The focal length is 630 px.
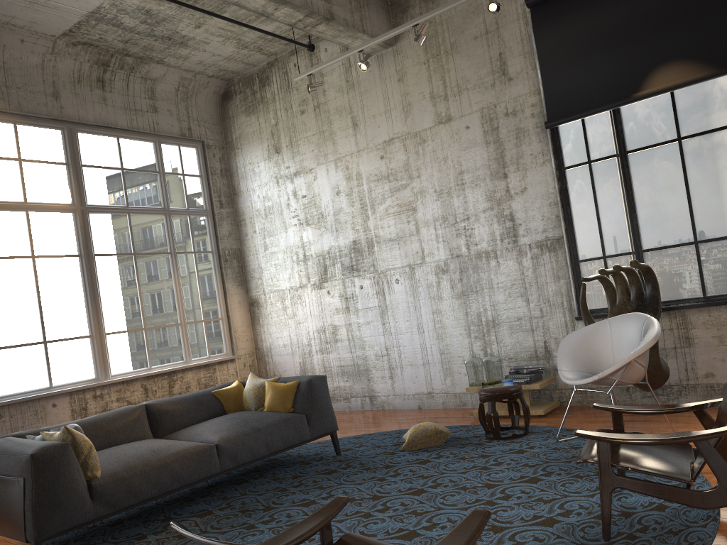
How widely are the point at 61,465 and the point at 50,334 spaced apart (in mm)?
3938

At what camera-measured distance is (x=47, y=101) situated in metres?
7.89

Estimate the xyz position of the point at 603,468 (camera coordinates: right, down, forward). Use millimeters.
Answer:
(1286, 938, 3368)

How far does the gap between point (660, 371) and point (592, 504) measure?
2488 mm

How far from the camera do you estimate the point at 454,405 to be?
7887 millimetres

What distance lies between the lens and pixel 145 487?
4589 millimetres

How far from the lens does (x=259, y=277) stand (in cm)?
985

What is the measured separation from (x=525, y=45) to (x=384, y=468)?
483 cm

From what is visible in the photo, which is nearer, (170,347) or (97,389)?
(97,389)

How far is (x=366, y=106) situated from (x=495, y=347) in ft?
11.8

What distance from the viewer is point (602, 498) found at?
11.0 ft

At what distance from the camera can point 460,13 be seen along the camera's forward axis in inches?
293

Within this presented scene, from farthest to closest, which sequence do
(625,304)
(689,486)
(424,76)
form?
(424,76) > (625,304) > (689,486)

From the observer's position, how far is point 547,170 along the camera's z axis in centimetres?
695

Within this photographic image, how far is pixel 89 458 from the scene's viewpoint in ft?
14.6

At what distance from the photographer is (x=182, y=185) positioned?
9424 millimetres

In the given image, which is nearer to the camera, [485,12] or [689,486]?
[689,486]

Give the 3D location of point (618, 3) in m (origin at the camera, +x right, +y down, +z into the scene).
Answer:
(2.57, -2.92, 6.35)

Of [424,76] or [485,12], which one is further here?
[424,76]

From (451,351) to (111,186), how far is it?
5.04 meters

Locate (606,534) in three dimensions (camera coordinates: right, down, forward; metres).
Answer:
(1.29, 1.28, 3.34)

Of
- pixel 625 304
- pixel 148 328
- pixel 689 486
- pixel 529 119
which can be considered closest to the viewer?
pixel 689 486

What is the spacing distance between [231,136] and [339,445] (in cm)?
558
